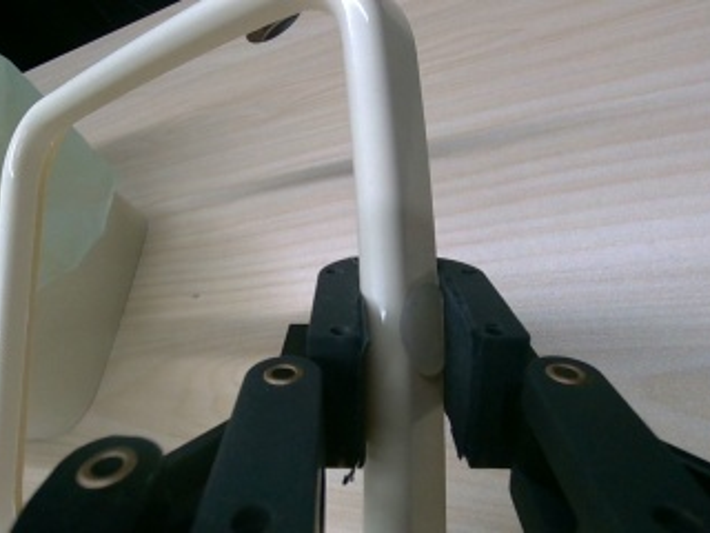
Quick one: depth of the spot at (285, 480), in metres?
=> Around 0.051 metres
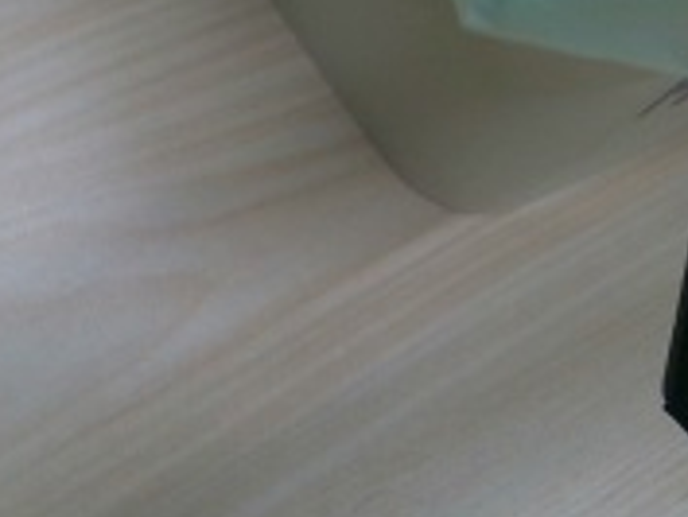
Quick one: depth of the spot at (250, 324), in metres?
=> Around 0.196 metres
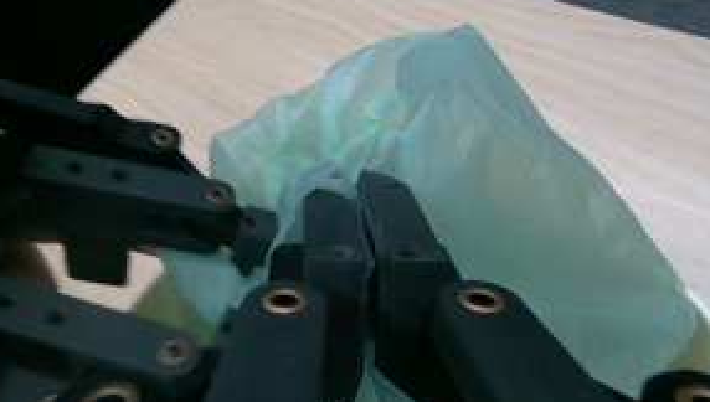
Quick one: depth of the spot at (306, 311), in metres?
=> Around 0.068 metres
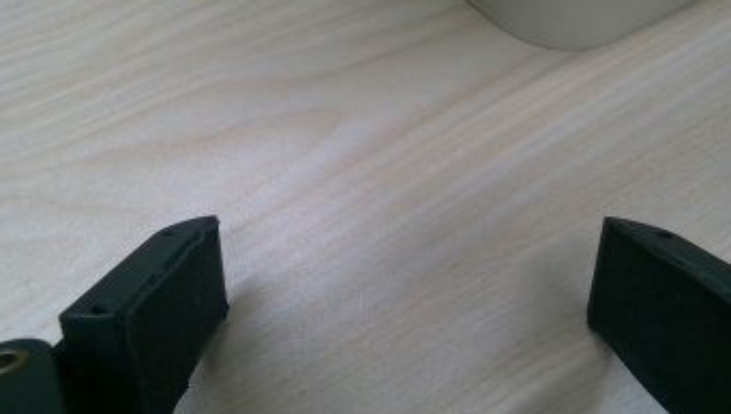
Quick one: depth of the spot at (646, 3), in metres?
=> Around 0.139 metres
